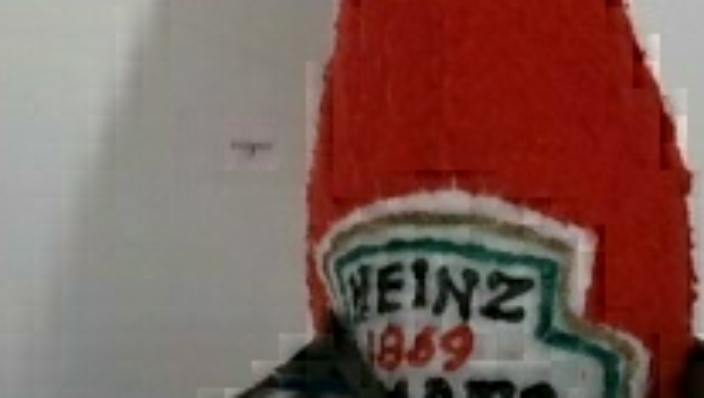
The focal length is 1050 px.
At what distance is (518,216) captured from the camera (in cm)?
14.8

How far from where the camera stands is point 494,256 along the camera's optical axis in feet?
0.484

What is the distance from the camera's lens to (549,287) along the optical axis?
149mm

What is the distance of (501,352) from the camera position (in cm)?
14.7

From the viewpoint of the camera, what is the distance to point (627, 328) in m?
0.152

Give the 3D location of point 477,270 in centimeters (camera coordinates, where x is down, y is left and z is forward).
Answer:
(1.0, -1.8, 14.7)

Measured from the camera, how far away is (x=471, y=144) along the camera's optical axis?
0.488ft

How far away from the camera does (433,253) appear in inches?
5.82

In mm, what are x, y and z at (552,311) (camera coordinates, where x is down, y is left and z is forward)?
(16, -28, 149)

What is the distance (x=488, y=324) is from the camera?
147 mm

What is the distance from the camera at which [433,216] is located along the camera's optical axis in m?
0.148

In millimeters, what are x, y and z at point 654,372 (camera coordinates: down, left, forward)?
(25, -43, 153)
